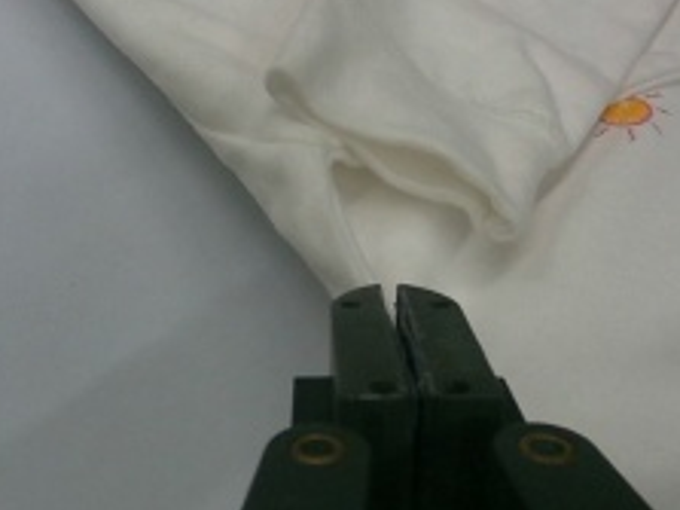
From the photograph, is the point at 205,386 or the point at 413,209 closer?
the point at 205,386

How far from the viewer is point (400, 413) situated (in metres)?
0.078

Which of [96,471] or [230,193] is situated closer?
[96,471]

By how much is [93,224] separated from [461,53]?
112 mm

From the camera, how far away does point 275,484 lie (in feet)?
0.214

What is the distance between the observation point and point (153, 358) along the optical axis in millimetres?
143

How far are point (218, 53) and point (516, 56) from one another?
0.084 m

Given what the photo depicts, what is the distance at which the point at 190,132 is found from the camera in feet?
0.566

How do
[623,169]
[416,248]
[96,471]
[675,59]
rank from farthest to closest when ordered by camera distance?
[675,59]
[623,169]
[416,248]
[96,471]

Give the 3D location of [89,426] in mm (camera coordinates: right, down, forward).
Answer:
(-52, 35, 135)

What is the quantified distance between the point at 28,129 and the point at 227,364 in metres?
0.079

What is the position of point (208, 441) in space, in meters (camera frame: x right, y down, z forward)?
(-0.028, 0.039, 0.136)

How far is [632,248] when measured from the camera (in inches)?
6.69

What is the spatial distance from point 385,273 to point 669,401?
6.9cm

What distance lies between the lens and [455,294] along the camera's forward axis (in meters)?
0.156

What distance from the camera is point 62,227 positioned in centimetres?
15.5

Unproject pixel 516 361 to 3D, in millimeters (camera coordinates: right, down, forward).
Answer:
(39, 24, 146)

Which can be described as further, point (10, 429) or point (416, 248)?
point (416, 248)

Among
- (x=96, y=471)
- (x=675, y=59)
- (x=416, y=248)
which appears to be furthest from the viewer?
(x=675, y=59)

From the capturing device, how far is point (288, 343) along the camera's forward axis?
0.491 feet

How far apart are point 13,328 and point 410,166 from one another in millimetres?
97

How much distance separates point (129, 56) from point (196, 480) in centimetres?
10.6

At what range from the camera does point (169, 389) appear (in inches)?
5.53
